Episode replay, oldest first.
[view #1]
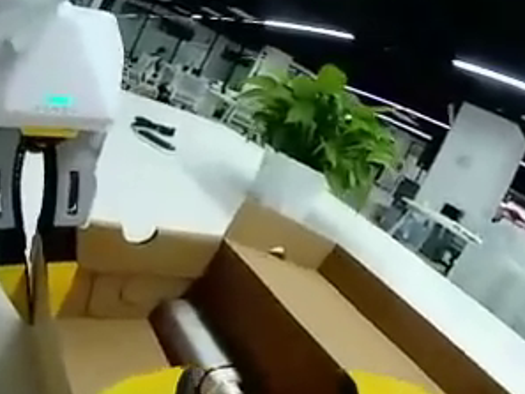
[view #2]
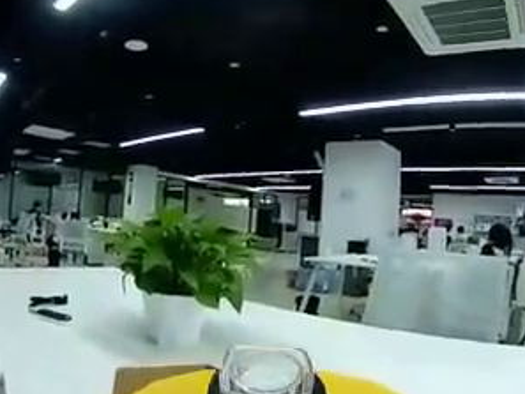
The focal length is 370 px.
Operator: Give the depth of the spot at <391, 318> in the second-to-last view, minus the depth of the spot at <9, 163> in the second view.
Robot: -4288mm
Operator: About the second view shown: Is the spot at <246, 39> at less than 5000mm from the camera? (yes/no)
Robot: yes
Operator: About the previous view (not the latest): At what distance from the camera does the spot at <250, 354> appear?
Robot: roughly 256mm
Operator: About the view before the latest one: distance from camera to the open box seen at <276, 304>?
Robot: roughly 252mm
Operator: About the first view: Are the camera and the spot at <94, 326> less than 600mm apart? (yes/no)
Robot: yes
